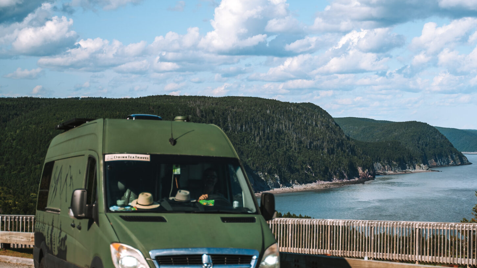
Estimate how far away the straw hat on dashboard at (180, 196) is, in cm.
712.5
